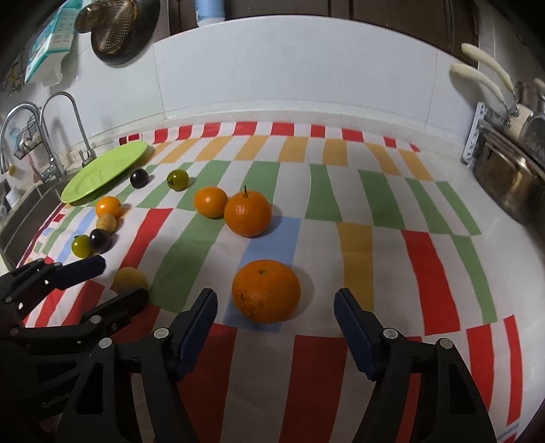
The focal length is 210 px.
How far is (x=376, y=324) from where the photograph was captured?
7.7cm

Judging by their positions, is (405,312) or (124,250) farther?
(124,250)

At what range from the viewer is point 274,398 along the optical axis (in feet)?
0.31

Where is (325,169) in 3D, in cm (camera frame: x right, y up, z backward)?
(6.6, 8.6, -26.4)

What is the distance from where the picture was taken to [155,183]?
258 mm

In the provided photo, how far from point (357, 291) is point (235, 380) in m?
0.10

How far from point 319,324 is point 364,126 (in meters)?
0.38

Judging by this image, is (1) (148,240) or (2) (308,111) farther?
(2) (308,111)

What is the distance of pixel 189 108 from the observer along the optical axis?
1.222ft

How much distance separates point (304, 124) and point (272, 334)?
1.208 feet

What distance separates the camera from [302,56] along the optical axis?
0.28 meters

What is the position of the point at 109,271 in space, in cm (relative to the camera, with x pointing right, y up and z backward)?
(-16.1, -3.6, -15.5)

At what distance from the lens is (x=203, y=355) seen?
11.2cm

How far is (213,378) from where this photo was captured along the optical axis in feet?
0.33

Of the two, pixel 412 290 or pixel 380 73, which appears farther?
pixel 380 73

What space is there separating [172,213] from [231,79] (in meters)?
0.30

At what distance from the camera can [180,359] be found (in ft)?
0.21

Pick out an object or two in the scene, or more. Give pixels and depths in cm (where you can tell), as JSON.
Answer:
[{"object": "white backsplash", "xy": [290, 75], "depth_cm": 31.1}, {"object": "large orange", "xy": [266, 290], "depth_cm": 11.1}, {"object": "rack", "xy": [471, 134]}]
